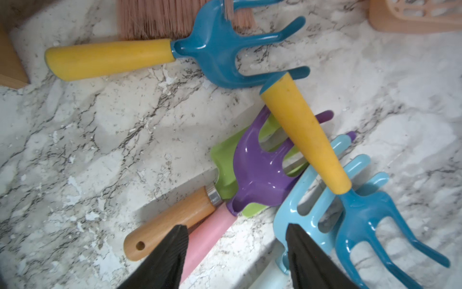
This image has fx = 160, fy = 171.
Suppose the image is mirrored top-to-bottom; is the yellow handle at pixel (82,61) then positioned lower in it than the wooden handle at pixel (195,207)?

yes

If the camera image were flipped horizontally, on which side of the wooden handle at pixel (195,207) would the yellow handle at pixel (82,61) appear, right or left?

right

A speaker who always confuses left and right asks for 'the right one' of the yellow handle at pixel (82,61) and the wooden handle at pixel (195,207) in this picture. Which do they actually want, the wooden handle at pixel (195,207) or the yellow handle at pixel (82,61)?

the yellow handle

